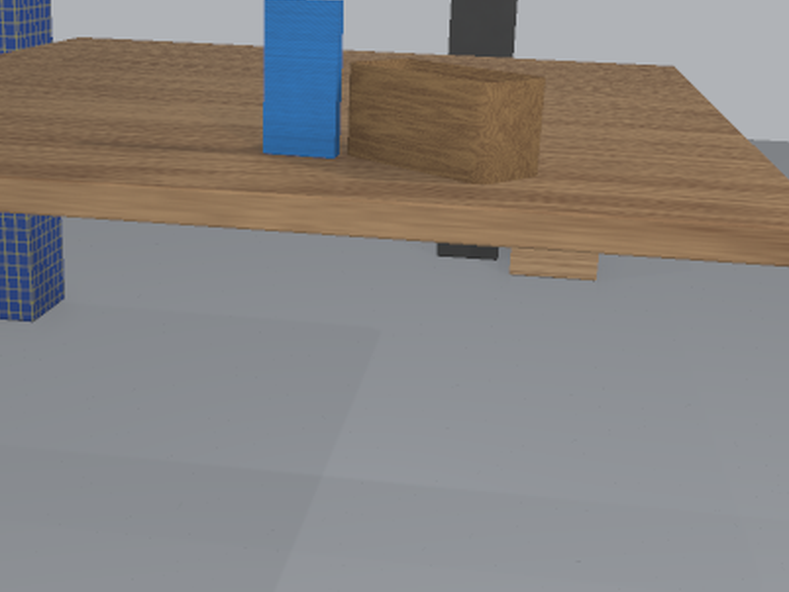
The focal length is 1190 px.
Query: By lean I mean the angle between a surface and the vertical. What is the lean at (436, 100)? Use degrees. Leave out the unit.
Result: 0
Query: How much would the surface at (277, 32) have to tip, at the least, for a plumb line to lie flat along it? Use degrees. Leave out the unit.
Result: 0
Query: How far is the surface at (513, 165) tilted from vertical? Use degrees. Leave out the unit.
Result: 0
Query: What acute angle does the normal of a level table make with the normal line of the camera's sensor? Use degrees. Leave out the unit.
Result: 73
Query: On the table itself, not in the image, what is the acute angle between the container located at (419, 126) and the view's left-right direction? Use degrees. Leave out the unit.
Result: 46
